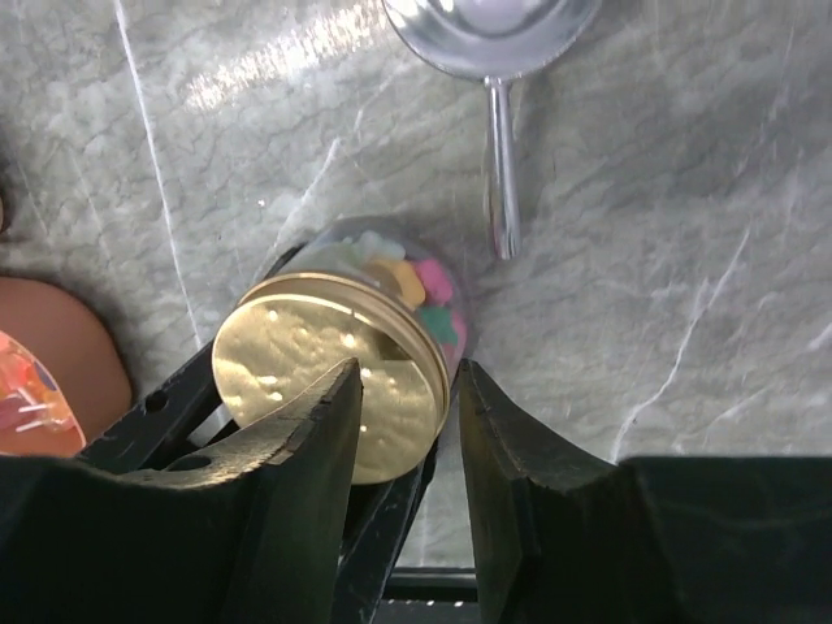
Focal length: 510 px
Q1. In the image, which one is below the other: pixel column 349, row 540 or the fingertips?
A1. Pixel column 349, row 540

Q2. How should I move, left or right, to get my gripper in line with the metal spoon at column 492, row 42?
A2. Right

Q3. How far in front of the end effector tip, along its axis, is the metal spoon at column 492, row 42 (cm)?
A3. 7.1 centimetres

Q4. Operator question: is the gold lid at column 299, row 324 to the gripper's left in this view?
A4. Yes

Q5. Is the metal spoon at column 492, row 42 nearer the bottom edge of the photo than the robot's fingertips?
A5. No

